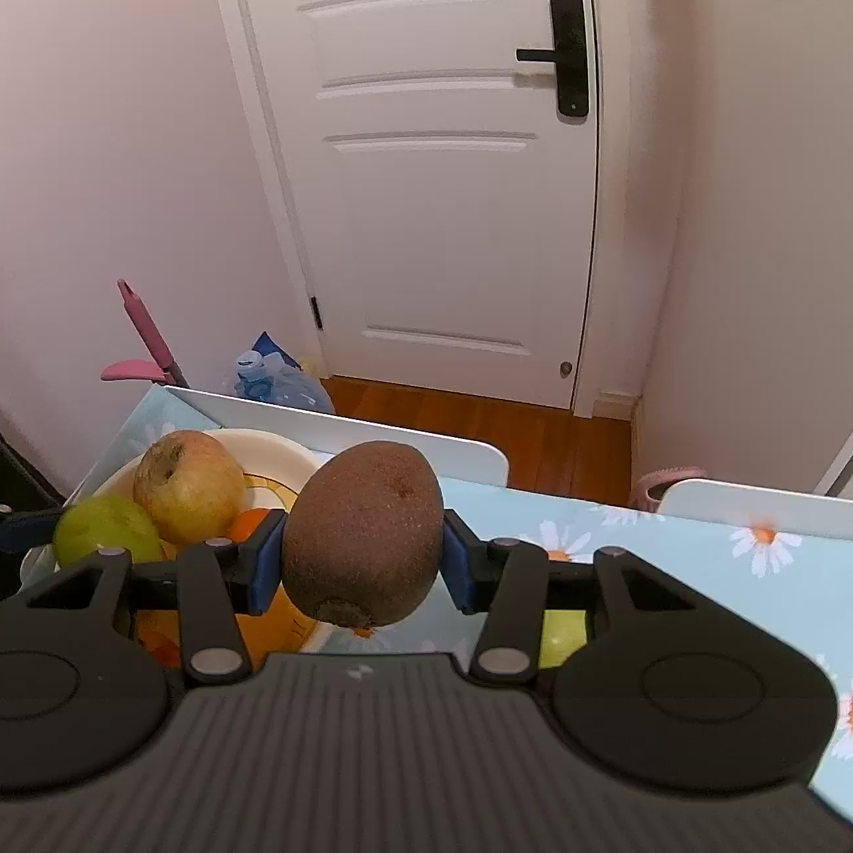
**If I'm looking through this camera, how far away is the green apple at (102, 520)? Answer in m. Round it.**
0.19 metres

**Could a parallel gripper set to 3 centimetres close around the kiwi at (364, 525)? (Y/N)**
N

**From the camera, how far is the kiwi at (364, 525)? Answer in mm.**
117 millimetres

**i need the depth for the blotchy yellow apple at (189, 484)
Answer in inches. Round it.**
10 inches

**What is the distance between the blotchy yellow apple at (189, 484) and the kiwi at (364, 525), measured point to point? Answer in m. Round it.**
0.18 metres

